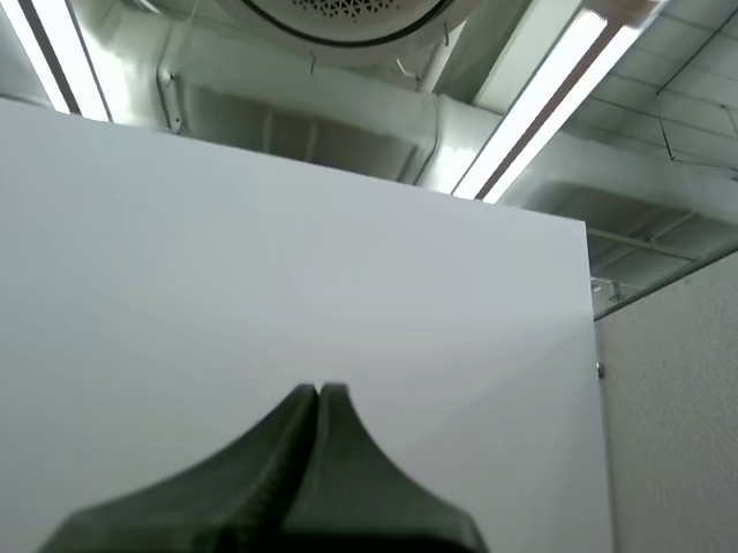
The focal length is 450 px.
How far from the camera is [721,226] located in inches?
85.38

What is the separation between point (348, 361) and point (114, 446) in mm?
257

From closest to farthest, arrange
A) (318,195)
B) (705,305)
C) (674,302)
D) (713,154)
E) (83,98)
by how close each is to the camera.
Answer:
(705,305), (674,302), (318,195), (83,98), (713,154)

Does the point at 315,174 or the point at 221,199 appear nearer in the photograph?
the point at 221,199

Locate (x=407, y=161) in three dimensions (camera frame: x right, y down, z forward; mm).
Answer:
(164, -548, 2052)

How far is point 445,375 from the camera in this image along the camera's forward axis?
1.824ft

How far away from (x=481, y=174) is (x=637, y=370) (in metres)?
1.384

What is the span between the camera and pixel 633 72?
6.109 feet

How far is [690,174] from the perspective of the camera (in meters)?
2.163

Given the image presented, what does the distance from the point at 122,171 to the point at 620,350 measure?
0.672 m

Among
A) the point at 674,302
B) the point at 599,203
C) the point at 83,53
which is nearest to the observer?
the point at 674,302

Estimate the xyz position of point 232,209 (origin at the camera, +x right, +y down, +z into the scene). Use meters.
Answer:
(-0.174, -0.090, 0.557)

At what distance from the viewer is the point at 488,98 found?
2.050 m

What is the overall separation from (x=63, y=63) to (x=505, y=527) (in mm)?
1819

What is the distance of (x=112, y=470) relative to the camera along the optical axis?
1.431 ft

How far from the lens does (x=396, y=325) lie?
1.847ft

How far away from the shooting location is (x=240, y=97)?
183.0 centimetres

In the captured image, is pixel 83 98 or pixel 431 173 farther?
pixel 431 173

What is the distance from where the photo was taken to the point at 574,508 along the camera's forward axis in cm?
53.0

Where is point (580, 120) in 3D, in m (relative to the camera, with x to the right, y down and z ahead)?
(0.999, -0.771, 2.123)

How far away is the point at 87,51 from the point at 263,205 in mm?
1483

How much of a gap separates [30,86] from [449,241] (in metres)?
2.621

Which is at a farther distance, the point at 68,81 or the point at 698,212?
the point at 698,212
